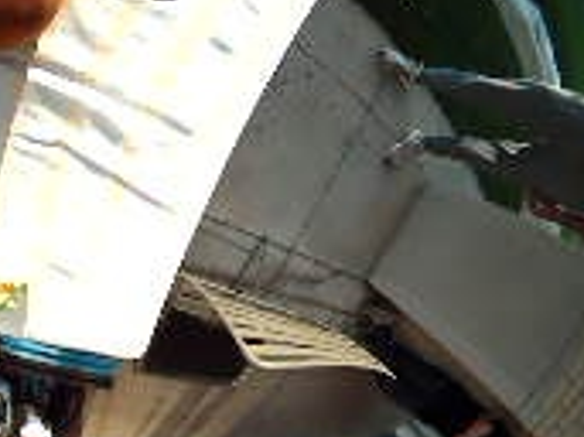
Operator: So how far away from us is the spot at pixel x=363, y=131 in this picture? Report lengths in meters.
Robot: Approximately 1.28 metres.
Operator: Out of the spot at pixel x=309, y=186 and the spot at pixel x=370, y=278, which is closer in?
Robot: The spot at pixel x=309, y=186.
Operator: Estimate the distance between the camera and the spot at pixel x=227, y=418. Report lengths in meters.
Robot: Approximately 1.60 metres.
Operator: Where along the depth axis is the spot at pixel x=445, y=196, counting from the camera? Report lengths in meters.
Robot: Approximately 1.52 metres.
Operator: In terms of depth, which comes first from the camera: the spot at pixel x=182, y=332 or the spot at pixel x=73, y=46?
Robot: The spot at pixel x=73, y=46.
